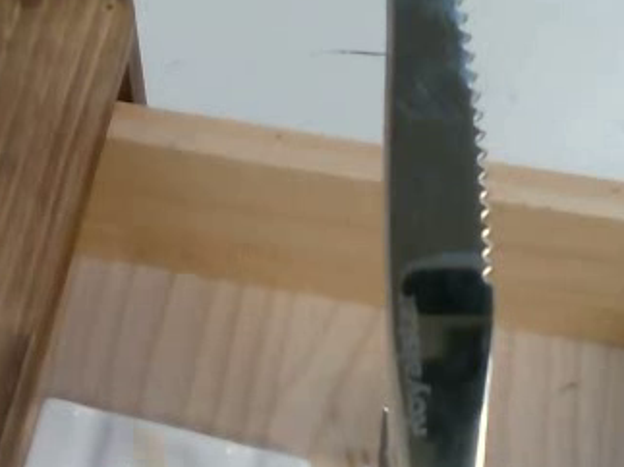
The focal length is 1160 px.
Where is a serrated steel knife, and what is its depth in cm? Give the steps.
Position in the image: (433, 159)
Opposite edges: (389, 211), (486, 209)
Span in the image = √((486 − 389)² + (211 − 209)²) = 97 px
Actual span ≈ 1.3 cm
Depth = focal length × actual span / span in the image = 1160 × 1.3 / 97 = 15.5 cm
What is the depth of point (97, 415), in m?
0.432
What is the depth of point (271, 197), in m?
0.417
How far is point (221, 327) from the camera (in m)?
0.467
